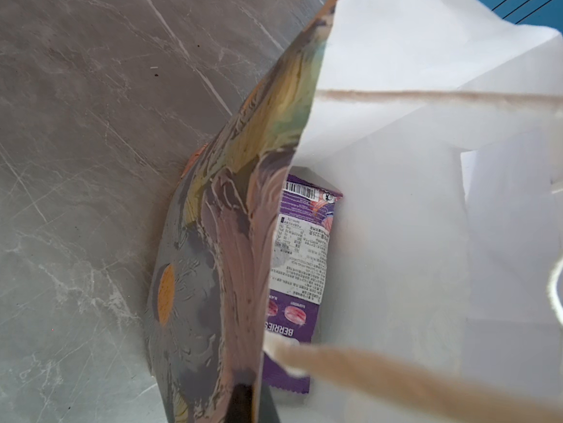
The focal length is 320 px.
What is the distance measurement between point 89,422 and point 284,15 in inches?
19.46

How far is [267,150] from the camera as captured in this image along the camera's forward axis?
3.55 inches

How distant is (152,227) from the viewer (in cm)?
31.7

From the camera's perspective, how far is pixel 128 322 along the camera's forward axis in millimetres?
290

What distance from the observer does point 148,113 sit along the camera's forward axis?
1.108 feet

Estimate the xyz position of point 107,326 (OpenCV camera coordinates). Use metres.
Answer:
(-0.159, 0.098, 0.281)

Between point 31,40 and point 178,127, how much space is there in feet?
0.51

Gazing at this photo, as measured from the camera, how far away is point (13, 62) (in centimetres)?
28.5

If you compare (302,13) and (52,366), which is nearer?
(52,366)

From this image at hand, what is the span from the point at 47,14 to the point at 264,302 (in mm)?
381

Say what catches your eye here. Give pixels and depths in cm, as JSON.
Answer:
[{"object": "purple snack", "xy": [296, 273], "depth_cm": 27.6}]

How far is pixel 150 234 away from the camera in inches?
12.37

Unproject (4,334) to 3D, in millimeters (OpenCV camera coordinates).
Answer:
(-226, 93, 245)

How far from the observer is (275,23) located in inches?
17.64

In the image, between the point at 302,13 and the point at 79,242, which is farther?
the point at 302,13

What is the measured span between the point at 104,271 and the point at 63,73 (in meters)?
0.19

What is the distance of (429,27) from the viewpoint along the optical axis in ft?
0.41

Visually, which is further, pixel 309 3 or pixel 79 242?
pixel 309 3
